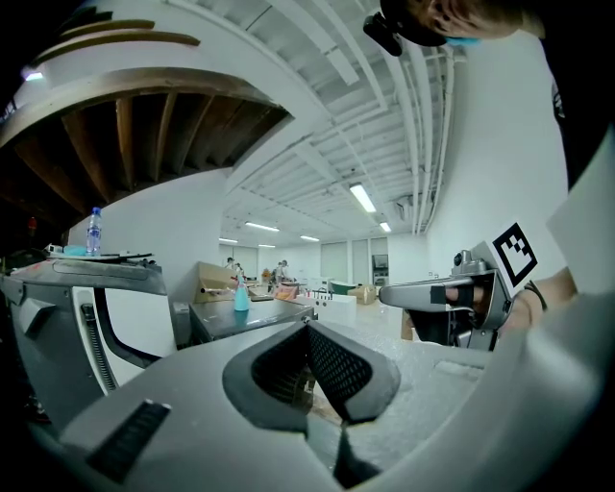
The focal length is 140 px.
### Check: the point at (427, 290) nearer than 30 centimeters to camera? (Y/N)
Y

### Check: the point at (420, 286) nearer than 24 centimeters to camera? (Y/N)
Y

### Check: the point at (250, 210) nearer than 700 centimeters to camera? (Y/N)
Y

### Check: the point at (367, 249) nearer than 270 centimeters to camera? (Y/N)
N

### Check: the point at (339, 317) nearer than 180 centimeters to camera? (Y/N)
N

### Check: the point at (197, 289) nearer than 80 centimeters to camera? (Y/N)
N

